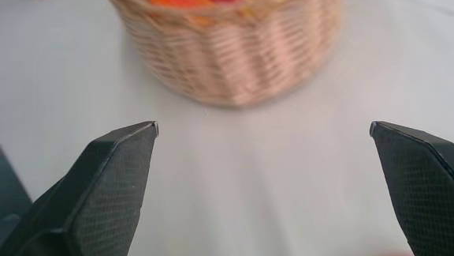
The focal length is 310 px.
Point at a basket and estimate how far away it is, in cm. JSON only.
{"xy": [224, 19], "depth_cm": 18.9}
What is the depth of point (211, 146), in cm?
24.4
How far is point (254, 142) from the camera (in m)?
0.240
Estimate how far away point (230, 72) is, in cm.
22.6
